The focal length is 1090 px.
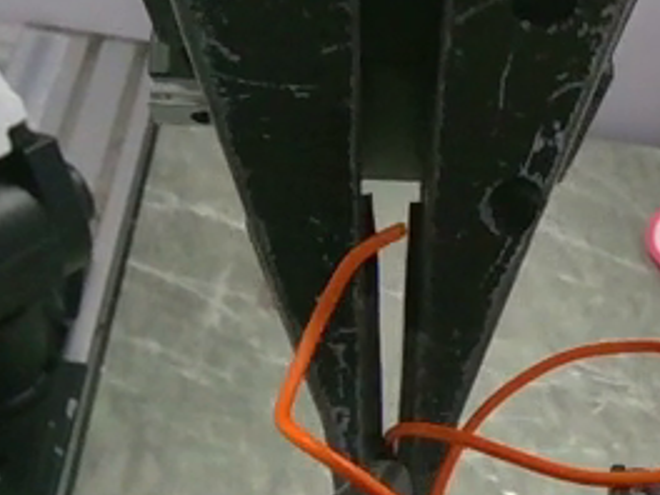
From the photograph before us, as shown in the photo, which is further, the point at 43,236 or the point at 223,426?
the point at 223,426

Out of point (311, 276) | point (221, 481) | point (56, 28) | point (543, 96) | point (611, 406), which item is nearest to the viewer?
point (543, 96)

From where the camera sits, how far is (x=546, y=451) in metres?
0.568

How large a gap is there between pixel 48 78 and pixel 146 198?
0.392ft

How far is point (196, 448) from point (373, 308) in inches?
16.07

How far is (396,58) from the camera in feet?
0.475

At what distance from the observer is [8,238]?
462 mm

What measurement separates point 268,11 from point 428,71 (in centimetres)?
2.5

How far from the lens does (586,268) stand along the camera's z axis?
0.675 meters

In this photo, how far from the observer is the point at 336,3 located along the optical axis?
5.00 inches

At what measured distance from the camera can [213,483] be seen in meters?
0.539

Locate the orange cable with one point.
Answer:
(641, 348)

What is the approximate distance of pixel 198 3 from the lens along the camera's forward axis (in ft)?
0.425

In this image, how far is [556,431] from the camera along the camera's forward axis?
58.0 centimetres

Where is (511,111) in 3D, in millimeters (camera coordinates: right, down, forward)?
(23, -17, 138)

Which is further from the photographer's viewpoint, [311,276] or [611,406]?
[611,406]

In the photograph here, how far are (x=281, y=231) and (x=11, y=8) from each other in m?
0.669

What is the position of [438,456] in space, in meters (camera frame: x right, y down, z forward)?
(0.017, 0.033, 0.169)
